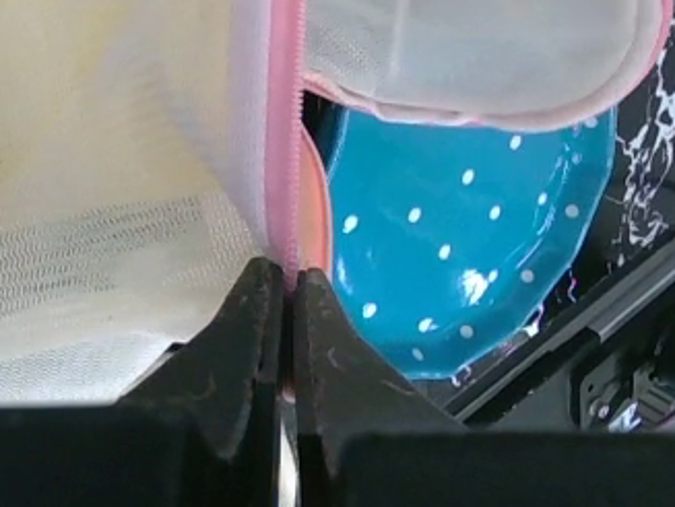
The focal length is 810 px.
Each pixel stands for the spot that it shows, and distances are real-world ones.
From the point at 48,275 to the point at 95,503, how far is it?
0.15 meters

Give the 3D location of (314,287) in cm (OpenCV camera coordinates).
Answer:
(-0.4, 0.5, 13.1)

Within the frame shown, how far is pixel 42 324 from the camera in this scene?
0.573ft

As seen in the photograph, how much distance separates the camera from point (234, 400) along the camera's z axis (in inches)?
3.40

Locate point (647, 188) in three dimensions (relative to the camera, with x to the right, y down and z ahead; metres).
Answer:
(0.195, -0.042, 0.514)

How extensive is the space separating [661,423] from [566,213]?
0.917 feet

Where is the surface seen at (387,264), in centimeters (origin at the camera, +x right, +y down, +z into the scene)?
(2.2, 0.5, 37.1)

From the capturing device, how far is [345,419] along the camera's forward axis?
8.3 centimetres

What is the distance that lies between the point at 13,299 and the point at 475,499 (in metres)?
0.16

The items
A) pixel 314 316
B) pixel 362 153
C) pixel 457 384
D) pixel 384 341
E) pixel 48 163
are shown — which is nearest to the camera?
pixel 314 316

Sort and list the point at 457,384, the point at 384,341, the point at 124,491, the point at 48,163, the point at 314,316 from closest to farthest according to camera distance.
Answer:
1. the point at 124,491
2. the point at 314,316
3. the point at 48,163
4. the point at 384,341
5. the point at 457,384

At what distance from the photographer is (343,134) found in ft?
1.01

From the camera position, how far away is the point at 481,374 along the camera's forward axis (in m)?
0.48

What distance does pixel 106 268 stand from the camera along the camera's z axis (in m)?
0.17

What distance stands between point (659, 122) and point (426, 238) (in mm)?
204

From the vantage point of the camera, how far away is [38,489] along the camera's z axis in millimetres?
34

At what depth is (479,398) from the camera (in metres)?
0.49

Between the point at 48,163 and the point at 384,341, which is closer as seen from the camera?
the point at 48,163

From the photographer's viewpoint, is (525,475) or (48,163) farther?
(48,163)

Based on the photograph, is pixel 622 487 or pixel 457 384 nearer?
pixel 622 487

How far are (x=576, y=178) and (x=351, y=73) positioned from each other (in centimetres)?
24.0

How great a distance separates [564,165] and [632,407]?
254 mm

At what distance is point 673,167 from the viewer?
526 mm
